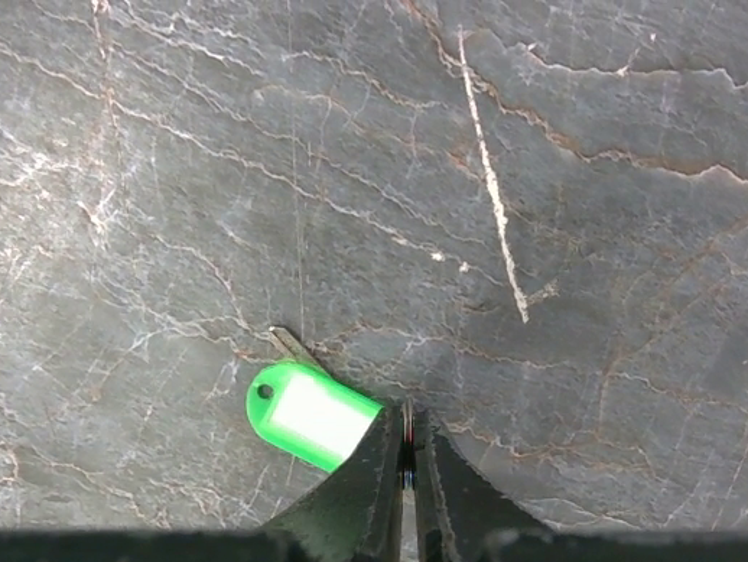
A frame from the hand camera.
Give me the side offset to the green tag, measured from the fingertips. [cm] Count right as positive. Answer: -2.5
